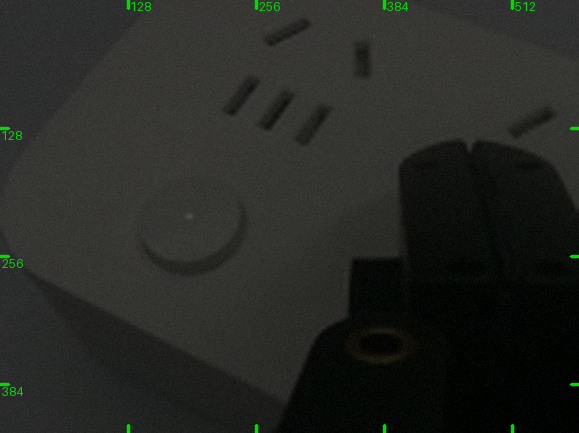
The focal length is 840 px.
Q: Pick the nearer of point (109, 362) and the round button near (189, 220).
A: The round button near (189, 220)
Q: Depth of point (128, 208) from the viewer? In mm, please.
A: 127 mm
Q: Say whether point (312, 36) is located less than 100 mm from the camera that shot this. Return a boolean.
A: False
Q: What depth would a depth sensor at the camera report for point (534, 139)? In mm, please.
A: 122 mm
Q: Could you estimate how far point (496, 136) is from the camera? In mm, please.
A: 123 mm
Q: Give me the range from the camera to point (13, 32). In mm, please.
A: 196 mm
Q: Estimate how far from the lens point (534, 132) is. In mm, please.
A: 122 mm
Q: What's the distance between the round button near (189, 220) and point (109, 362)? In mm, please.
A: 35 mm
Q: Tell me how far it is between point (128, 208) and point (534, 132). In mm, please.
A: 61 mm
